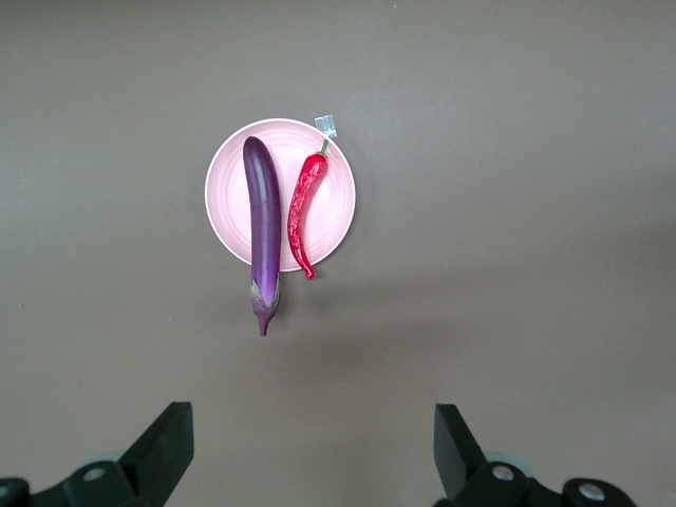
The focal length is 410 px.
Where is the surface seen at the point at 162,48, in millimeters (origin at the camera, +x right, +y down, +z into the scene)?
(-236, -277, 535)

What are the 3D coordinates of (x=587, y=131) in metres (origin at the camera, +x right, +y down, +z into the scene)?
(0.320, -0.165, 0.527)

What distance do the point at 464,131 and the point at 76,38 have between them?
0.527 m

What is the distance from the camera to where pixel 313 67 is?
0.531 meters

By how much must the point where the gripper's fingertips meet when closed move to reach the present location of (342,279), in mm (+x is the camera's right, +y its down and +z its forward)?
(12, -33, 406)

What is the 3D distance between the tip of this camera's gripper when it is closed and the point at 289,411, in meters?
0.472

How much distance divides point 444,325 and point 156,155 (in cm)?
46.0

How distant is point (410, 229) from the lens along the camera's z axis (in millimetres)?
556

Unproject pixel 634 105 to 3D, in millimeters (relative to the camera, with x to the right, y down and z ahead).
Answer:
(376, -196, 520)

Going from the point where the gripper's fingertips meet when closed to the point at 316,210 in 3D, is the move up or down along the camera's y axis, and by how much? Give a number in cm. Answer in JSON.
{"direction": "up", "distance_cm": 12.6}

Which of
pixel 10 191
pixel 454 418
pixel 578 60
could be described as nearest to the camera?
pixel 454 418

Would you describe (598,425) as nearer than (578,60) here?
No

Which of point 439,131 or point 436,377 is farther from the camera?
point 436,377

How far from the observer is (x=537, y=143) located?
0.532 m

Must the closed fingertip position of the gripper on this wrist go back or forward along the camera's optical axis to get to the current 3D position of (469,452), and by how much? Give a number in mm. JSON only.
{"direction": "back", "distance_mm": 49}

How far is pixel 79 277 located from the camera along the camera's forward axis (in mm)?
586

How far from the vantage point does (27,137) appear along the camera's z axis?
56.0 cm

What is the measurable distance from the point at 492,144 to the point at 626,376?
1.241ft

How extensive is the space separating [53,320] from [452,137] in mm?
626

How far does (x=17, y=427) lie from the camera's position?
2.051 ft

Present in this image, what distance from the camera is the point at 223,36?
1.738 ft

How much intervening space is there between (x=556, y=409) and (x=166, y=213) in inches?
24.34

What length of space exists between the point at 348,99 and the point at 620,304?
463 millimetres

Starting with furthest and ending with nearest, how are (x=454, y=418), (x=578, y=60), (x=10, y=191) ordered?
1. (x=10, y=191)
2. (x=578, y=60)
3. (x=454, y=418)

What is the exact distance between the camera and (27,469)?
63.5 centimetres

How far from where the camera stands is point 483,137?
1.753 ft

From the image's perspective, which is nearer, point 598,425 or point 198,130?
point 198,130
